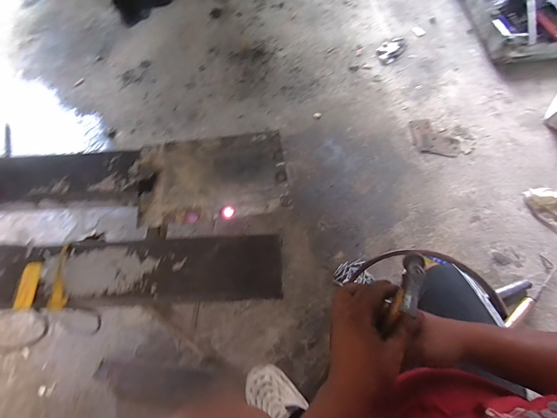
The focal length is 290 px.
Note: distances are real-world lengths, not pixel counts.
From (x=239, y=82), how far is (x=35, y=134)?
82.0 centimetres

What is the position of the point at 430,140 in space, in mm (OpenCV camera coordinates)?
(560, -251, 1083)

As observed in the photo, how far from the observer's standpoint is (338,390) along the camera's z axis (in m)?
0.333

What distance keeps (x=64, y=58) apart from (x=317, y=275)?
4.658 feet

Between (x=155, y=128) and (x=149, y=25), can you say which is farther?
(x=149, y=25)

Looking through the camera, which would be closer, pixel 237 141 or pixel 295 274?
pixel 237 141

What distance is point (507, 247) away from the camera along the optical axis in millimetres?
958

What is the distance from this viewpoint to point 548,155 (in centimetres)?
106.5

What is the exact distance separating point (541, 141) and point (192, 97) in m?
1.324

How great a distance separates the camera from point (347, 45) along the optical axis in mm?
1211

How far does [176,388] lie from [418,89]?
4.265 ft

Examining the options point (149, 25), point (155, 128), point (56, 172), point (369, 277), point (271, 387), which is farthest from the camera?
point (149, 25)

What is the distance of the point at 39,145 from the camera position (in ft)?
3.659

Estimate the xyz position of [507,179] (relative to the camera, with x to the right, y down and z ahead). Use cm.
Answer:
(80.9, -10.6, 104.2)

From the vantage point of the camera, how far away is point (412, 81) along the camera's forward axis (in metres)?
1.167

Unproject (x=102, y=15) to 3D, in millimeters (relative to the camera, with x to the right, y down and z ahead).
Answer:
(-797, -877, 1332)

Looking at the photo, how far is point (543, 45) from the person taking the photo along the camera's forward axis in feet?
3.803

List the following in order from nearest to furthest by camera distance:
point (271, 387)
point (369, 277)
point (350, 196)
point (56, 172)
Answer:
point (56, 172) < point (271, 387) < point (369, 277) < point (350, 196)

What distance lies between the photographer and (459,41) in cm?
117.0

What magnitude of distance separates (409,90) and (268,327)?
1.011 m

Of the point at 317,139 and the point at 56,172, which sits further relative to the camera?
the point at 317,139

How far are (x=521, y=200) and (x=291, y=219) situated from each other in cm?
79.3

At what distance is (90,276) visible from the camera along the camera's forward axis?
0.452m
